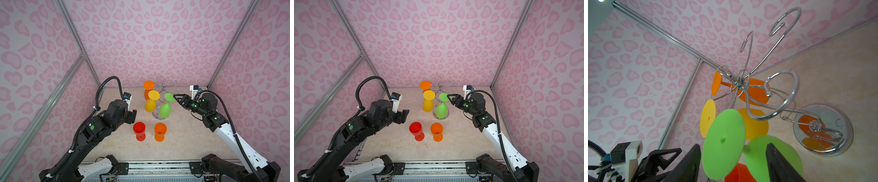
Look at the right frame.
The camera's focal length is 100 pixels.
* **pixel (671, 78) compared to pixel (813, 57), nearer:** Pixel (813, 57).
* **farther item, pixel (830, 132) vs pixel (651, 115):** Pixel (651, 115).
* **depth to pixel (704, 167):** 12.3 centimeters.
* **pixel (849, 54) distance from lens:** 33.5 centimeters.
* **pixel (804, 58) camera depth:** 46.9 centimeters.
